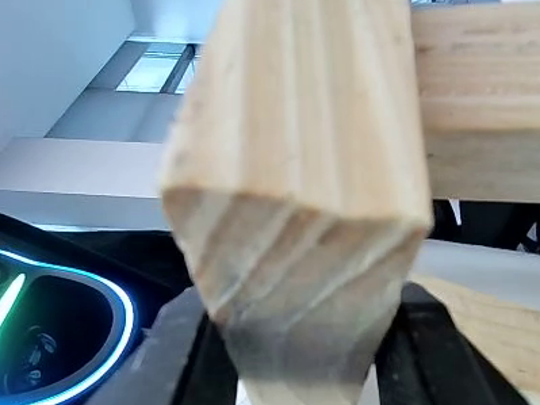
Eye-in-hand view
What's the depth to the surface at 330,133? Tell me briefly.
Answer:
5.8 cm.
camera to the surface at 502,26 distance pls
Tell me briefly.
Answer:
Around 7.3 cm.
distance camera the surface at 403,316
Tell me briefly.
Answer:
The depth is 7.0 cm.
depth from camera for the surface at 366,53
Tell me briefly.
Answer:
I'd estimate 6.5 cm.
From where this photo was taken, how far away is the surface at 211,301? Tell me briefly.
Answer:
Roughly 6.6 cm.
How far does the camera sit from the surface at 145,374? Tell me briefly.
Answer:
Around 6.3 cm.
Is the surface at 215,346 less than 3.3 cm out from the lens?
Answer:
No.
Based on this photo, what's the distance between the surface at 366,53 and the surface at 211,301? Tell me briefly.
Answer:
The distance is about 4.6 cm.
